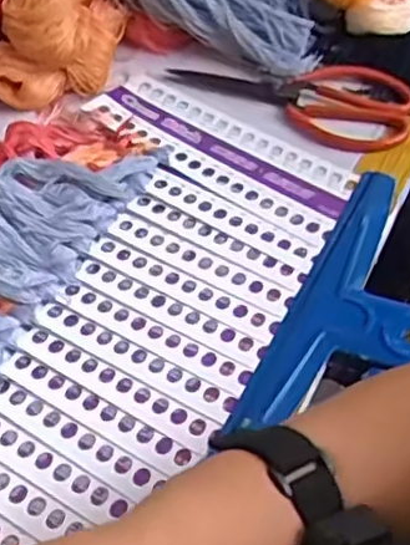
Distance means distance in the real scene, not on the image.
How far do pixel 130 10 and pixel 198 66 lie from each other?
0.08m

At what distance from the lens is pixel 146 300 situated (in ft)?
1.74

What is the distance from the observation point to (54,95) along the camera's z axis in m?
0.66

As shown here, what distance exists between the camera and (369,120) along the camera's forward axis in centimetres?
66.4

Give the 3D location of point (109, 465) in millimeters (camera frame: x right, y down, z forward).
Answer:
(-57, 115, 452)

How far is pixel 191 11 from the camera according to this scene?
0.69 metres

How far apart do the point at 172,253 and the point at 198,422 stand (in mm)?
139

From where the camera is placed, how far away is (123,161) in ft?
1.98

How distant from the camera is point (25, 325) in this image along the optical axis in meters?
0.51

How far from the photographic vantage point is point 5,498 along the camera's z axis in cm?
43.3

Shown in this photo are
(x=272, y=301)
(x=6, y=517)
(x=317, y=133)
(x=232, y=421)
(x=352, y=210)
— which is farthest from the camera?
(x=317, y=133)

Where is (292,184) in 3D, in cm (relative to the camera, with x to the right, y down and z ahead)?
(6.7, -6.8, 61.4)

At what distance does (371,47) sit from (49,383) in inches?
16.86

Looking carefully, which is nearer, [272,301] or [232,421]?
[232,421]

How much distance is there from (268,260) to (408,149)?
0.542ft

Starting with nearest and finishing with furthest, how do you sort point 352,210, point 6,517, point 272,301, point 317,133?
1. point 6,517
2. point 272,301
3. point 352,210
4. point 317,133

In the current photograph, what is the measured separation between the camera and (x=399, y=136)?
65.6cm

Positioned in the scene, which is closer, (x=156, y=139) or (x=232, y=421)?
(x=232, y=421)

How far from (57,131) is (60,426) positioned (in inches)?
10.28

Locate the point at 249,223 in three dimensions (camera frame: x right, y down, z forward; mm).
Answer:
(33, -36, 583)

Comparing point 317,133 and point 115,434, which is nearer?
point 115,434

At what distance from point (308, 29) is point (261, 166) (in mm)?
175

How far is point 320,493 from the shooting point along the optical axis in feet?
1.03
